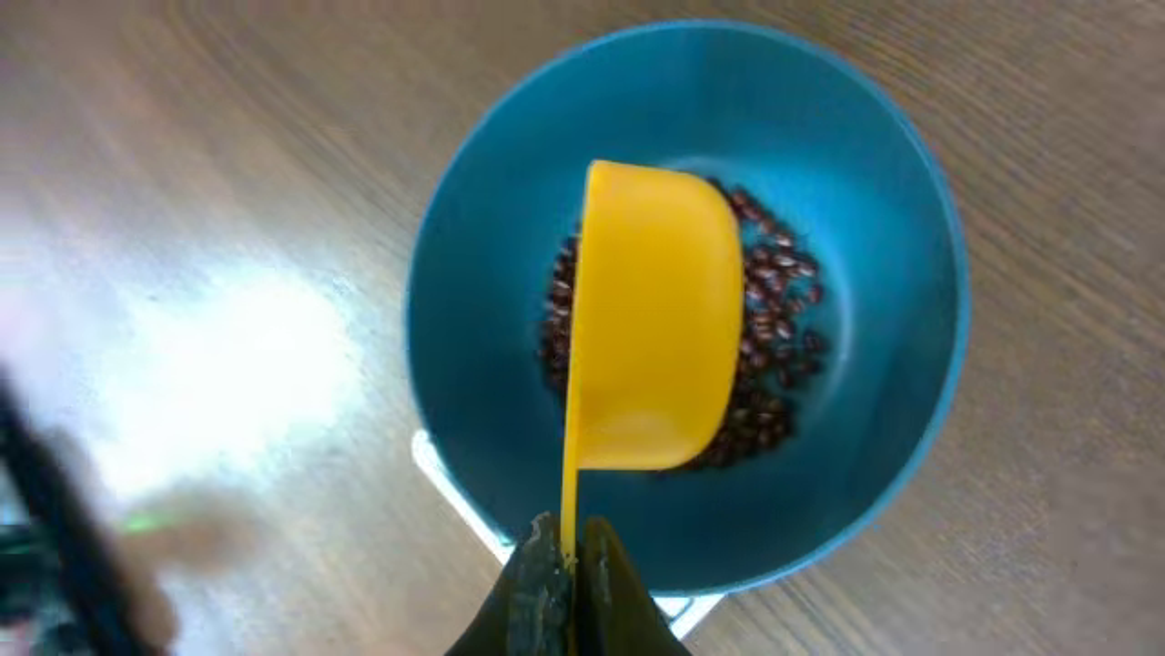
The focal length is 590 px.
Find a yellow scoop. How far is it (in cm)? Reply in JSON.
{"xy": [658, 312], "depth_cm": 10.2}
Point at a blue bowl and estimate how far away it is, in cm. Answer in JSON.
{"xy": [705, 97], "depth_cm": 20.1}
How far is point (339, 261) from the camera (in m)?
0.354
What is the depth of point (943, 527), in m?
0.225
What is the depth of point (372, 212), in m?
0.348
